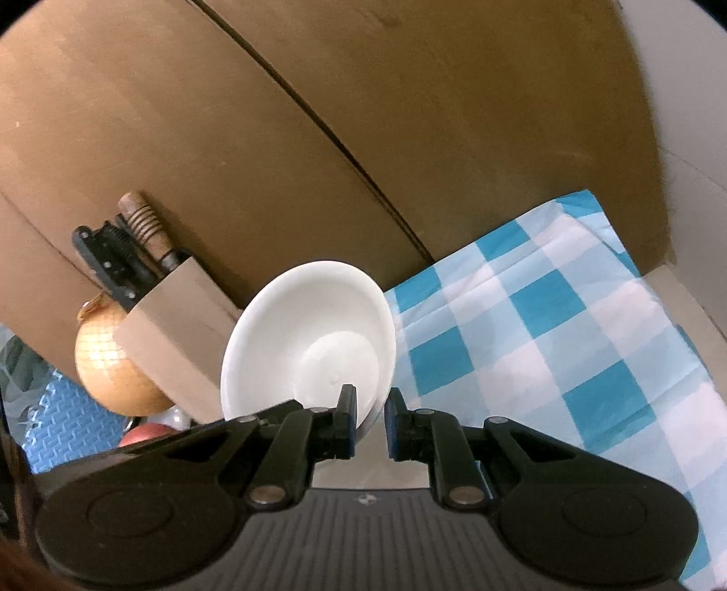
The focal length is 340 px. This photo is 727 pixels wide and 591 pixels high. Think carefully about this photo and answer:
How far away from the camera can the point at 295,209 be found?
33.6cm

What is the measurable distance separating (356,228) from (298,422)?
29.5cm

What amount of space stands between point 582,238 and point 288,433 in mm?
310

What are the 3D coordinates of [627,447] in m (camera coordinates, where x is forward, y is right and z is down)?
(0.155, 0.166, 0.082)

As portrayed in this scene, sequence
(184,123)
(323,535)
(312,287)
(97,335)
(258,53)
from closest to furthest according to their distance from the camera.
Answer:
(323,535), (312,287), (258,53), (184,123), (97,335)

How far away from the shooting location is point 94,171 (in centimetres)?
26.6

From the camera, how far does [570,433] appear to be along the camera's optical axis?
0.616 ft

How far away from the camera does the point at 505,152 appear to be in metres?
0.294

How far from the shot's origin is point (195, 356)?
287mm

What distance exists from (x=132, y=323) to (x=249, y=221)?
0.533 feet

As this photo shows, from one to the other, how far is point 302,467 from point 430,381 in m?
0.235

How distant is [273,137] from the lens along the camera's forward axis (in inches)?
11.10

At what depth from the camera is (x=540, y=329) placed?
250 mm

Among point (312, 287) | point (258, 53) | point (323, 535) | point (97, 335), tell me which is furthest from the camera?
point (97, 335)

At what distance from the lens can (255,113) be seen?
0.264 m

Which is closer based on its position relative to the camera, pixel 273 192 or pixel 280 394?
pixel 280 394

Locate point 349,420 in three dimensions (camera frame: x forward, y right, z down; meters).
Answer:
(0.103, -0.005, 0.032)

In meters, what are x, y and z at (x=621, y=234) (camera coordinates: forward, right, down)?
(0.361, 0.358, -0.117)

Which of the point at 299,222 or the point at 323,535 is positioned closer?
the point at 323,535

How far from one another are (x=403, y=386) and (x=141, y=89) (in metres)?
0.396

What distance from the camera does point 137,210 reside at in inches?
11.16

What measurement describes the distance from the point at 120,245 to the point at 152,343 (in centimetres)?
12.2

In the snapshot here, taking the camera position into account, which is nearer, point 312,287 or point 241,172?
point 312,287
